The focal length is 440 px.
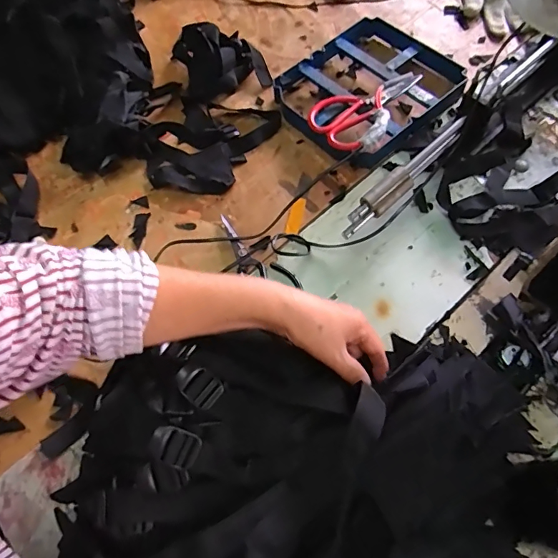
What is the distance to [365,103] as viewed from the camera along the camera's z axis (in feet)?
2.257

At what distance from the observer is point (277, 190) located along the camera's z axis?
672 millimetres

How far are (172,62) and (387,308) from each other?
616 millimetres

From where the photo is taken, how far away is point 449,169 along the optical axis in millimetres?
655

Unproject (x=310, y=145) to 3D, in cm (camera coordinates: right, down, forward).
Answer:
(5.0, -21.3, 70.9)

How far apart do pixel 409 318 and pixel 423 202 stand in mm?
180

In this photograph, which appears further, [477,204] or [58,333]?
[477,204]

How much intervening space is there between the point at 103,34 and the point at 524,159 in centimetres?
70.0

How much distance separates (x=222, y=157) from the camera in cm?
70.4

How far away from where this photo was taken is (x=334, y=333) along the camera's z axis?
15.73 inches

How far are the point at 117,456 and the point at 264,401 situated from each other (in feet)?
0.448

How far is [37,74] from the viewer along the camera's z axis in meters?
0.741

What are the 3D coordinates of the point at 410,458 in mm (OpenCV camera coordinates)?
(107, 147, 362)

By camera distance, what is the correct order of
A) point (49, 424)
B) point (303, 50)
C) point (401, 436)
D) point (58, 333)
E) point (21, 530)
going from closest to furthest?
point (58, 333), point (401, 436), point (21, 530), point (49, 424), point (303, 50)

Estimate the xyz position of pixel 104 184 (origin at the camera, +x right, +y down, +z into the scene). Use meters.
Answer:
(-0.278, -0.149, 0.707)

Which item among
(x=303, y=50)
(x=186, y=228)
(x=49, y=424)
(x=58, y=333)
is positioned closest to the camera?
(x=58, y=333)

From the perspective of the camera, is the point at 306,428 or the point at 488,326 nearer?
the point at 306,428

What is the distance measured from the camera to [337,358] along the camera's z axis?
16.18 inches

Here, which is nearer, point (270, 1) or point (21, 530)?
point (21, 530)

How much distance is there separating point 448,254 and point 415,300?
86mm

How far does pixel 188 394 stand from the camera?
0.385 m

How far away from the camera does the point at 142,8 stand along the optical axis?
936 mm

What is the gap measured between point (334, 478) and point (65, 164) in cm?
64.1
